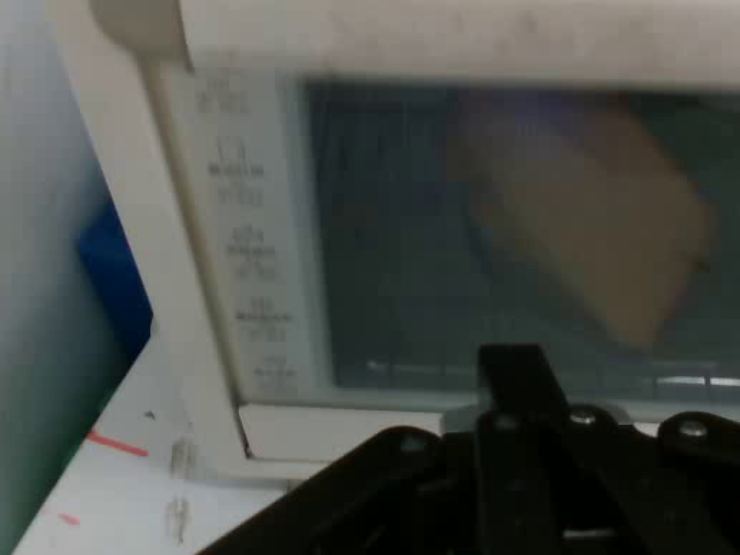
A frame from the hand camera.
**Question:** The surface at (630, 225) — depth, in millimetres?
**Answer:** ~286 mm.

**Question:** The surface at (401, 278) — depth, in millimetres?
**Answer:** ~301 mm.

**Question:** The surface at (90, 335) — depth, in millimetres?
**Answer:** ~604 mm.

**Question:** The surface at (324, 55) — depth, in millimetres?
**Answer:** ~148 mm.

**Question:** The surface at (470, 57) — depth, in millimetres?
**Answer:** ~147 mm.

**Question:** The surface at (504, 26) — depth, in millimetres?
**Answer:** ~143 mm.

